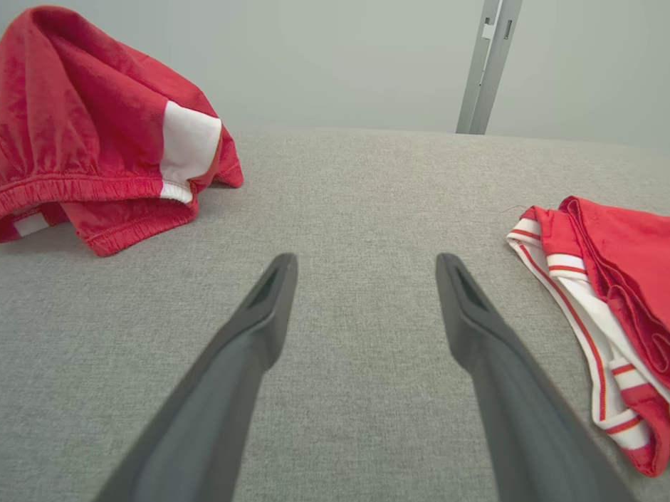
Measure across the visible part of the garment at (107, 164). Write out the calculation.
Actual span ≈ 14.3 cm
Opposite edges: (94, 251), (125, 45)
Span in pixels = √((125 − 94)² + (251 − 45)²) = 208 px
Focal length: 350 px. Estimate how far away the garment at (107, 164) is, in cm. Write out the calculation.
Distance from the camera = focal length × actual span / span in pixels = 350 × 14.3 / 208 = 24.1 cm
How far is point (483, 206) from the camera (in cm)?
32.4
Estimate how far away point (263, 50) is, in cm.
69.4
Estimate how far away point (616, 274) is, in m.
0.218
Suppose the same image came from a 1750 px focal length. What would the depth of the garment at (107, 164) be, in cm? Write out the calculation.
Distance from the camera = focal length × actual span / span in pixels = 1750 × 14.3 / 208 = 120.3 cm
